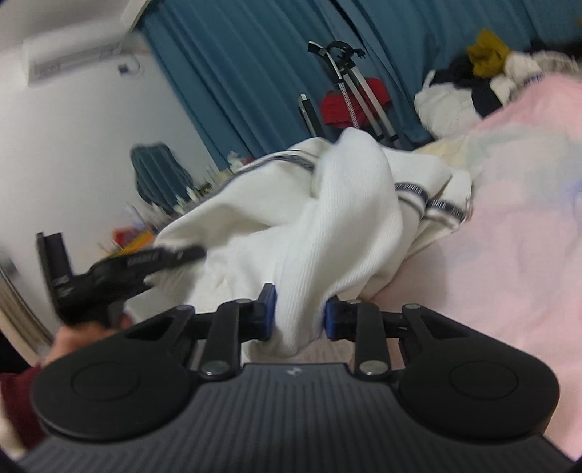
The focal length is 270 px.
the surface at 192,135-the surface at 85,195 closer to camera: the surface at 85,195
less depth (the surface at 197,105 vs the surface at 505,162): the surface at 505,162
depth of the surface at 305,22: 1144 mm
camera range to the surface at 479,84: 744 mm
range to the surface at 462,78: 846 mm
